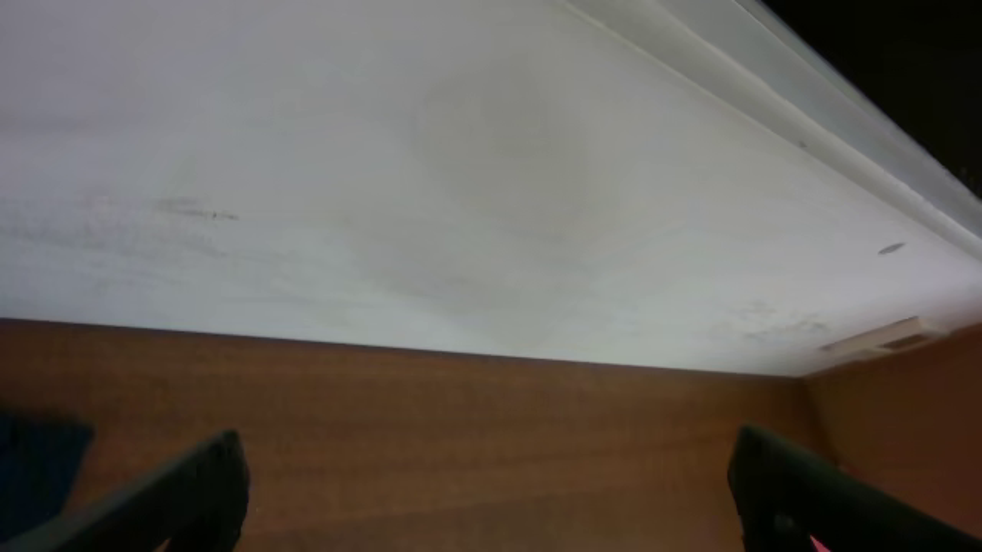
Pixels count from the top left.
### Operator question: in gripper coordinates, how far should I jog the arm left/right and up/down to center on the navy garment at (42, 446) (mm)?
left: 275 millimeters / down: 154 millimeters

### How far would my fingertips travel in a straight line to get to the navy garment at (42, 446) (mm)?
approx. 350 millimeters

